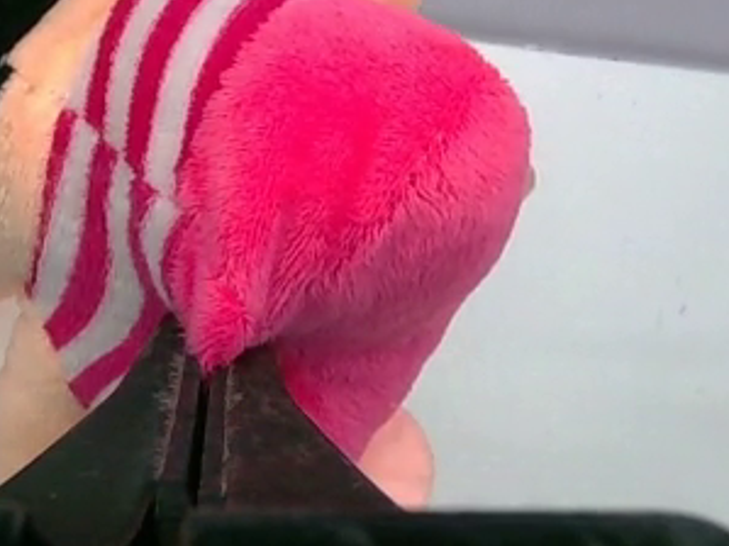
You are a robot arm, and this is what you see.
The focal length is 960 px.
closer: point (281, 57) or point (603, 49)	point (281, 57)
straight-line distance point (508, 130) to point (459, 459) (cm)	36
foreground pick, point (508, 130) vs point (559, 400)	point (508, 130)
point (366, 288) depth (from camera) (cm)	14
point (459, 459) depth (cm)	48
